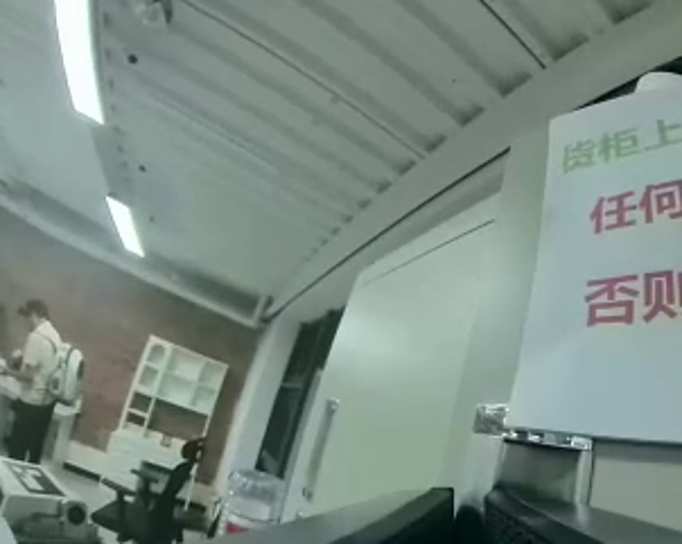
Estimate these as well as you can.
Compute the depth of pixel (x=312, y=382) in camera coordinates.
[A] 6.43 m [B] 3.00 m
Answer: B
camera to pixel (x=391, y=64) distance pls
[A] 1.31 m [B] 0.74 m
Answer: A
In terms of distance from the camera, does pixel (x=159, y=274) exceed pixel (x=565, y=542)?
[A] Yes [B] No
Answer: A
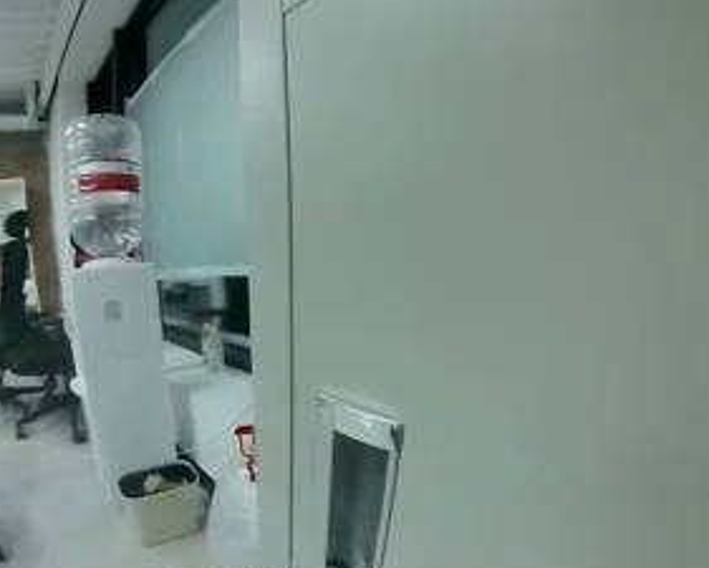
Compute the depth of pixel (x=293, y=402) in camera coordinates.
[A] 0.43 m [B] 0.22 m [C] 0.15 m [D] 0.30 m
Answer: C
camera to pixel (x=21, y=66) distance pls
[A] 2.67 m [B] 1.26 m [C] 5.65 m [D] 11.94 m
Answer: A
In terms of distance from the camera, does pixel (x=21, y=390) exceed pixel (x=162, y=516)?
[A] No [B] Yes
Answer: B
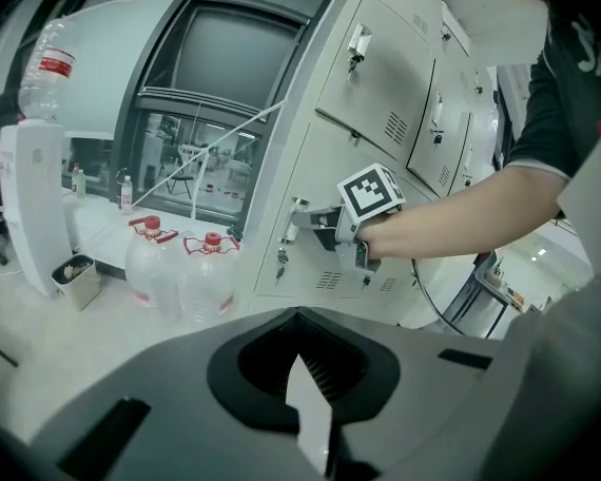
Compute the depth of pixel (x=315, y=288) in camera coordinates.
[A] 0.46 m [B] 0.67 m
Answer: A
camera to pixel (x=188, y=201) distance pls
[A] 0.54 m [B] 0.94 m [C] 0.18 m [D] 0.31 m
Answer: B
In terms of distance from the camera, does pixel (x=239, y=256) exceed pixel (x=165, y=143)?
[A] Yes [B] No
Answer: B
